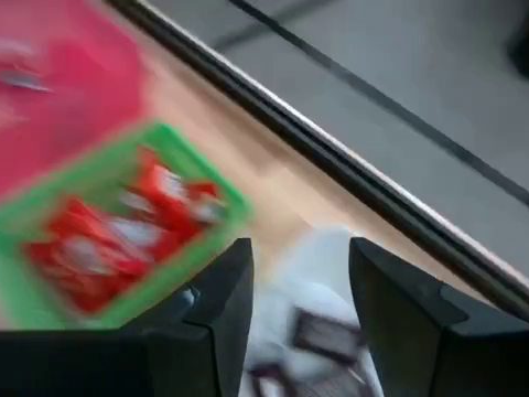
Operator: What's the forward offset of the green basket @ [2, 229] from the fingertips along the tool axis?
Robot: 0.120 meters
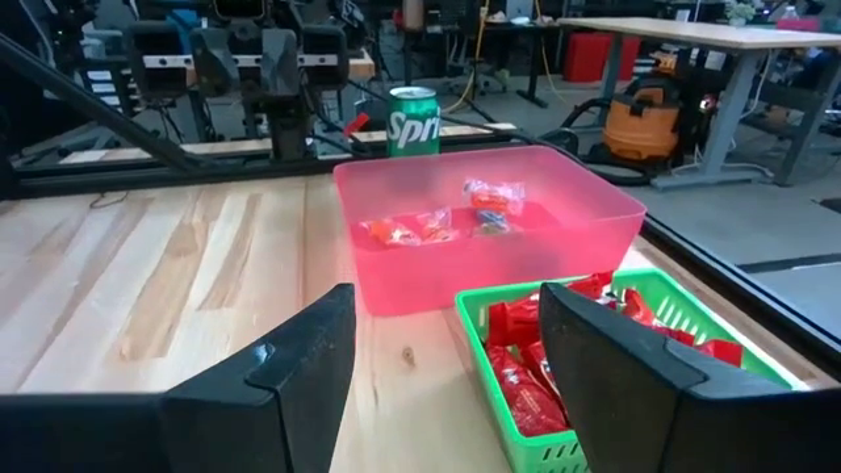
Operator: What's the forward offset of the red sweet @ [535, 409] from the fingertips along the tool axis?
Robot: 0.091 meters
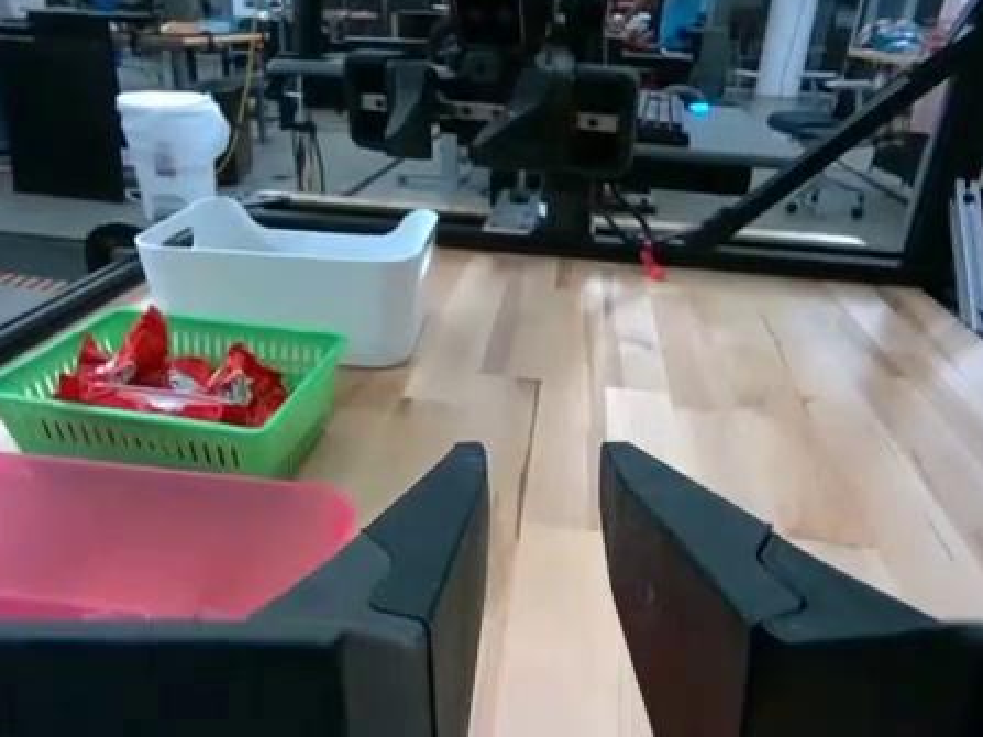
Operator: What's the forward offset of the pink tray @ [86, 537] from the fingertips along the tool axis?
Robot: 0.136 meters
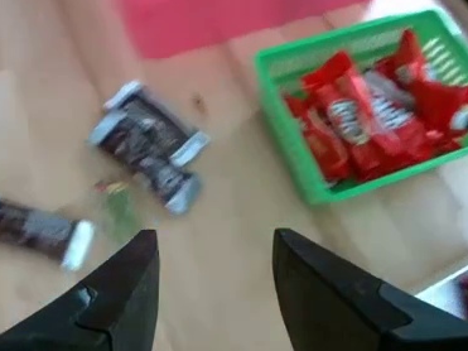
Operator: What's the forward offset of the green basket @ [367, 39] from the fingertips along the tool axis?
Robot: 0.219 meters
